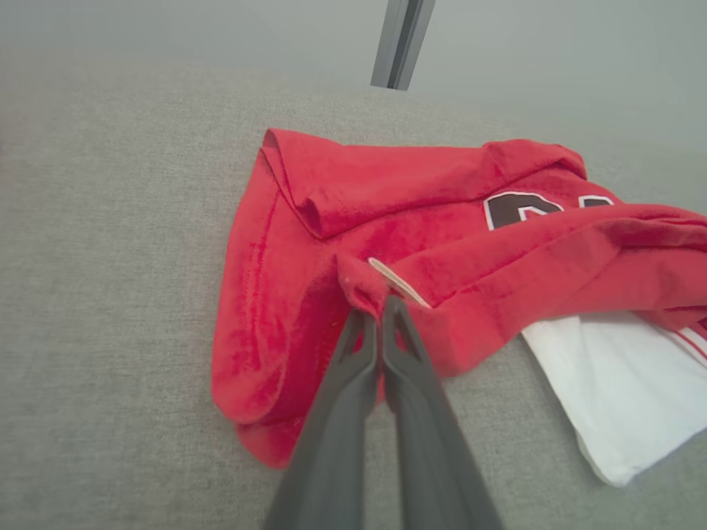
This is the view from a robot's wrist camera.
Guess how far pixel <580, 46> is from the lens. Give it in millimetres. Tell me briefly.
592 mm, roughly.

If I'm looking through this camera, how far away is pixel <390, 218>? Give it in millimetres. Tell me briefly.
181 mm from the camera.

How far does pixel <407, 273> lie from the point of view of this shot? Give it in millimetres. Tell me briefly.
Somewhere near 159 mm.

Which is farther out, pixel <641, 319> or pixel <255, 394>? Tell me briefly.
It would be pixel <641, 319>.

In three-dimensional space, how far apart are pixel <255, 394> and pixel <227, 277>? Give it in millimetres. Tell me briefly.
The distance is about 53 mm.

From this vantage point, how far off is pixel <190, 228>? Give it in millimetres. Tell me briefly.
Close to 178 mm.

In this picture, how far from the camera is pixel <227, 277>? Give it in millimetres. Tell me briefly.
Close to 155 mm.

